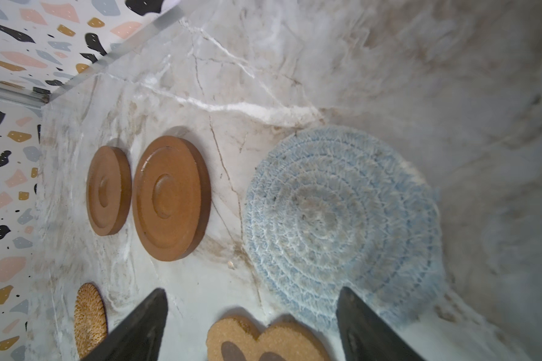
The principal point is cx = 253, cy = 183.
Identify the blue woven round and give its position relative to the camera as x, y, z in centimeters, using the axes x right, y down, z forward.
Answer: (4.7, 1.9, 10.9)
